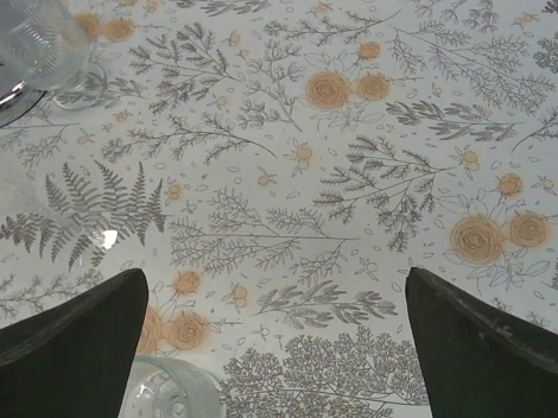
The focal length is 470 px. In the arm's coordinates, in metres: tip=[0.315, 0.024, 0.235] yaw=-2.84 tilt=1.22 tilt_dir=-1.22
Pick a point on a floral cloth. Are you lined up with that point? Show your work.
Floral cloth: at (335, 111)
Spot straight below the gripper: (310, 341)
Offset right in the image ≈ 0.026 m
Offset up in the image ≈ 0.197 m
Image right, in the arm's axes = (cos(yaw), sin(yaw)) = (cos(-2.84), sin(-2.84)) = (-0.955, -0.297)
Image up, in the arm's axes = (-sin(yaw), cos(yaw)) = (0.297, -0.955)
Move = offset right * image right + offset up * image up = 0.026 * (-0.955, -0.297) + 0.197 * (0.297, -0.955) = (0.034, -0.196) m
New position = tip + move = (0.315, 0.024) + (0.034, -0.196) = (0.349, -0.172) m
Distance to move = sqrt(0.034^2 + (-0.196)^2) = 0.199 m
Lined up (within 0.02 m)? 0.199 >= 0.02, so no
